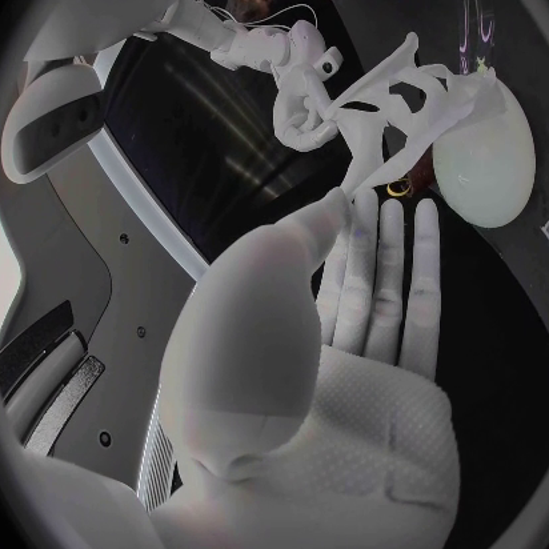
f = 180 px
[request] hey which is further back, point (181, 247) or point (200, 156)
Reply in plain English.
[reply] It would be point (181, 247).
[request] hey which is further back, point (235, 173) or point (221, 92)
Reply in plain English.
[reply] It would be point (235, 173).
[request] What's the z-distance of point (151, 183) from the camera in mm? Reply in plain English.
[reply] That's 1217 mm.
